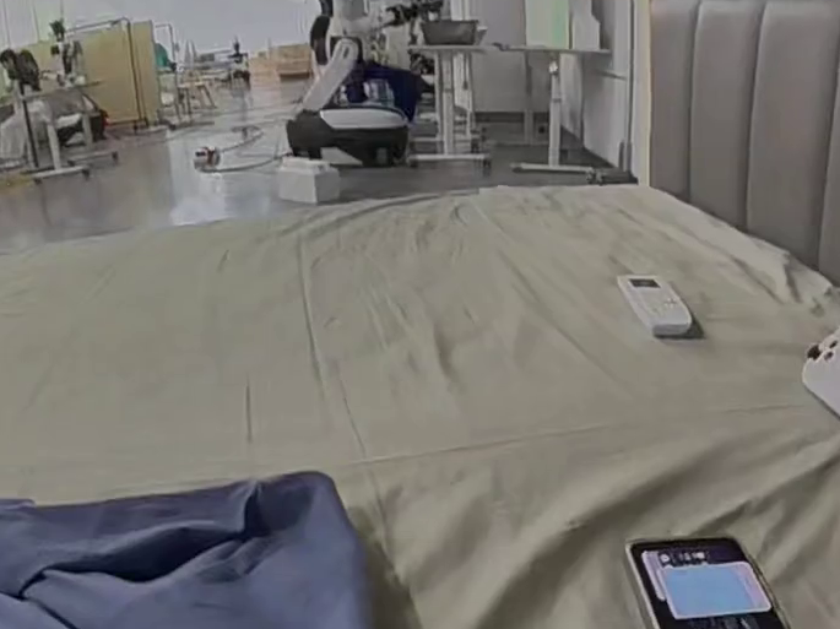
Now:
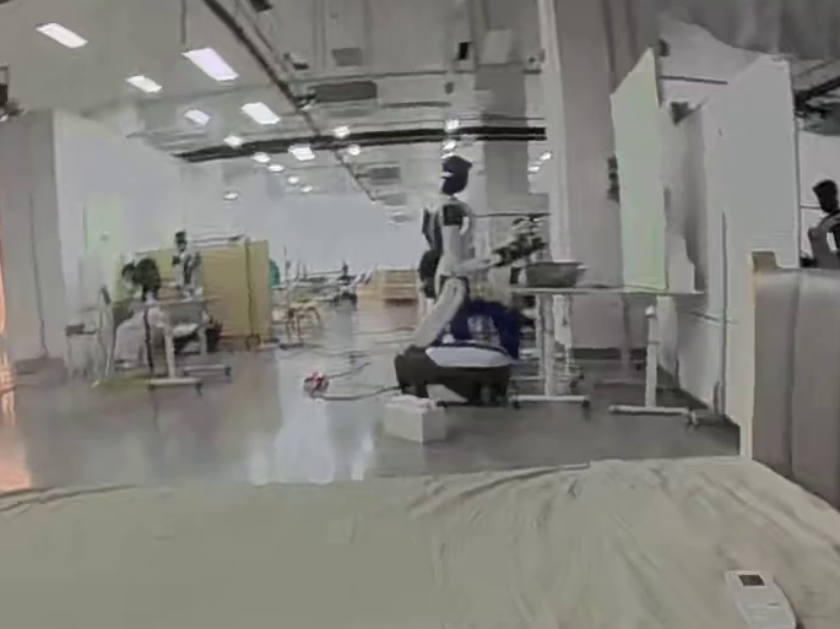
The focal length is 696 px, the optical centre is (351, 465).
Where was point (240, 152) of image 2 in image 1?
out of view
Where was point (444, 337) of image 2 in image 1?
[337, 99]
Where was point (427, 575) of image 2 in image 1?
[296, 289]
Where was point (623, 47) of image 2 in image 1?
out of view
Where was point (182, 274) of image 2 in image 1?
[62, 64]
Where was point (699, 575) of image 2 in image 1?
[588, 279]
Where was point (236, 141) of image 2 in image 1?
out of view
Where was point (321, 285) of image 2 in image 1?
[211, 64]
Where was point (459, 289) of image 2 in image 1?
[351, 51]
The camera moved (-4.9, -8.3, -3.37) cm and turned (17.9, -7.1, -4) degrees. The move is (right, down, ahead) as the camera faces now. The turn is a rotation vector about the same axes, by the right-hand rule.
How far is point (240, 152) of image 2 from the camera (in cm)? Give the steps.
In image 1: out of view, so can't triangulate
Depth by eye ≈ 700.8 cm
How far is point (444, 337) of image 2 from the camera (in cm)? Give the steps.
In image 1: (337, 99)
Lens distortion: too large to triangulate
Depth by eye ≈ 436.6 cm
